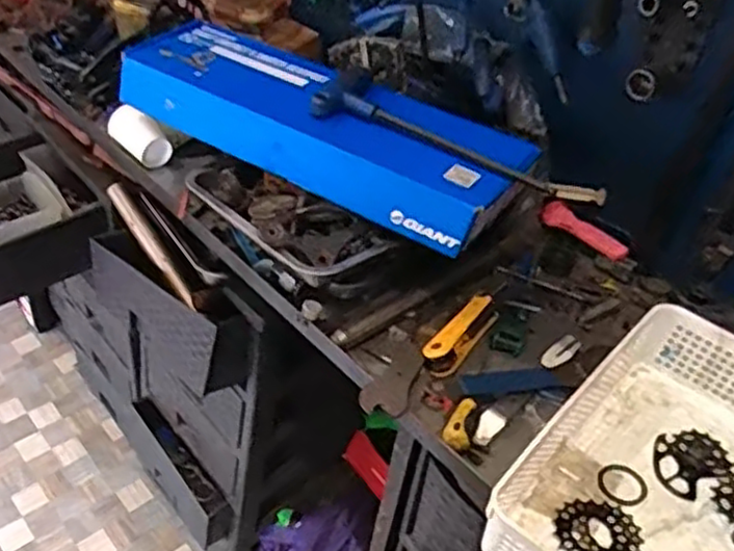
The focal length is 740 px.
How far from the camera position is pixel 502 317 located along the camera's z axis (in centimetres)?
89.7

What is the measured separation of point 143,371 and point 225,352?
0.424m

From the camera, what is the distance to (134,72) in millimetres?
924

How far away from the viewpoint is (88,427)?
166.9cm

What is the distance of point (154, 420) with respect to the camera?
143.8 cm

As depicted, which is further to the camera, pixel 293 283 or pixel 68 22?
pixel 68 22

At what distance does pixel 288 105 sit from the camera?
90.5 centimetres

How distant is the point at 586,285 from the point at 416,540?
0.380 metres

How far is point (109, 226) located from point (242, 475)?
478mm

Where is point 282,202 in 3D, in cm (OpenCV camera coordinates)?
(-10.1, -8.5, 86.3)

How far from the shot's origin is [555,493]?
713 millimetres

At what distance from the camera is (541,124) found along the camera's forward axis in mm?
1039

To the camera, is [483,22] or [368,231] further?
[483,22]

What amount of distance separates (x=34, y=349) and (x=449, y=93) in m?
1.314

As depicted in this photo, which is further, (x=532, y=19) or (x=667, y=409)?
(x=532, y=19)

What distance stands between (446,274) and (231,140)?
32.0 cm

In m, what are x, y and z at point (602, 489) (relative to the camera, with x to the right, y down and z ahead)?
(0.214, 0.199, 0.721)

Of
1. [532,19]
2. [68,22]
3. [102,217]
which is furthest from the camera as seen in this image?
[68,22]

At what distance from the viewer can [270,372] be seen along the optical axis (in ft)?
3.723

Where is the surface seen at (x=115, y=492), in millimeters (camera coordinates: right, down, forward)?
(-557, 481, 1565)

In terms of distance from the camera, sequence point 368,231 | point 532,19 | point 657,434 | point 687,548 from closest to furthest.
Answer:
point 687,548
point 657,434
point 368,231
point 532,19

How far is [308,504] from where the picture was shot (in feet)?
4.490

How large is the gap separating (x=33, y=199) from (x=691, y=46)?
1.096 meters
